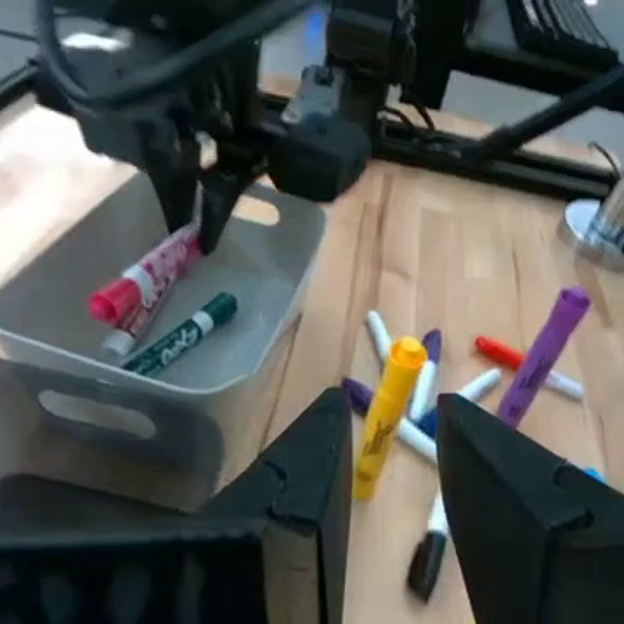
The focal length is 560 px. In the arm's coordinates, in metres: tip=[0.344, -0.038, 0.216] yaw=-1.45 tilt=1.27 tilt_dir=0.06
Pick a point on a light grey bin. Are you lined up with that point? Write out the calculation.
Light grey bin: pixel (238, 274)
Going straight down, the gripper lands: below the picture
Error right in the picture ≈ -0.065 m
Error up in the picture ≈ 0.301 m
Picture right, in the arm's axes = (cos(yaw), sin(yaw)) = (cos(-1.45), sin(-1.45)) = (0.121, -0.993)
Picture up, in the arm's axes = (-sin(yaw), cos(yaw)) = (0.993, 0.121)
Move = error right × picture right + error up × picture up = -0.065 × (0.121, -0.993) + 0.301 × (0.993, 0.121) = (0.291, 0.101) m
Target = tip + move = (0.344, -0.038) + (0.291, 0.101) = (0.635, 0.063) m
Length of the move = √(0.291² + 0.101²) = 0.308 m
Lined up (within 0.02 m)? 0.308 ≥ 0.02, so no
